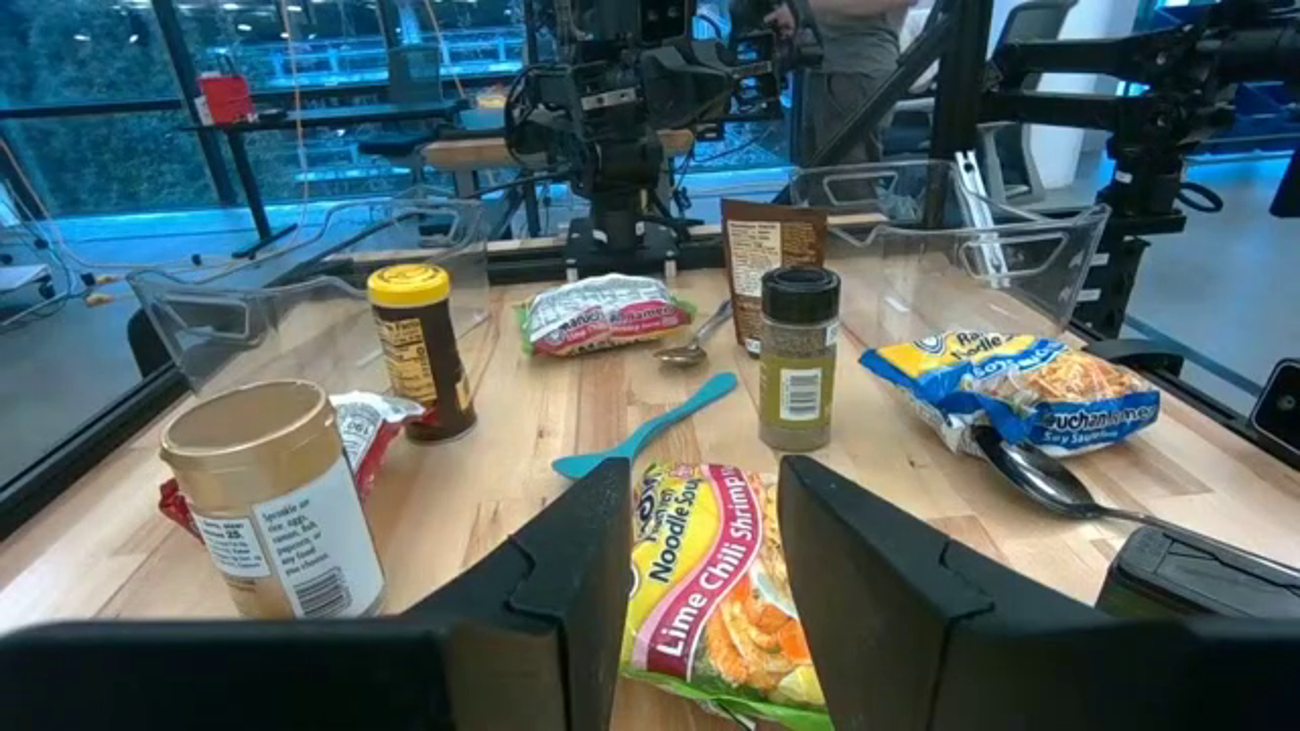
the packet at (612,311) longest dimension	12.8 cm
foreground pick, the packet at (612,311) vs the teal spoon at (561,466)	the teal spoon
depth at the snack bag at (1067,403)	35.9 cm
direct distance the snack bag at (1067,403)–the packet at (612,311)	32.4 cm
